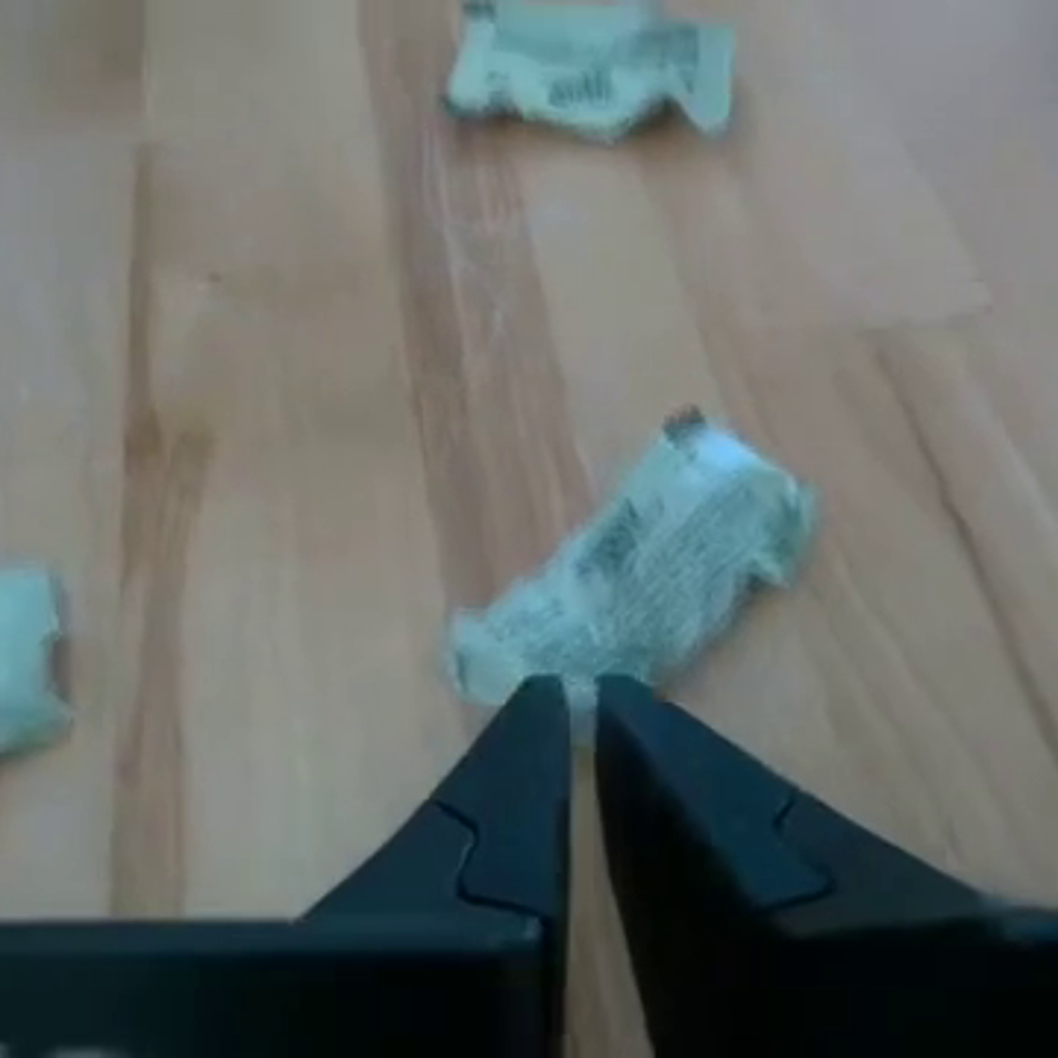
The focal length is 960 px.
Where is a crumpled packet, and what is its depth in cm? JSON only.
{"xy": [639, 568], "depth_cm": 12.2}
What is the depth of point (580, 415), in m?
0.146
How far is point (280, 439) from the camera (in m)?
0.150
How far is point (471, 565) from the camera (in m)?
0.135
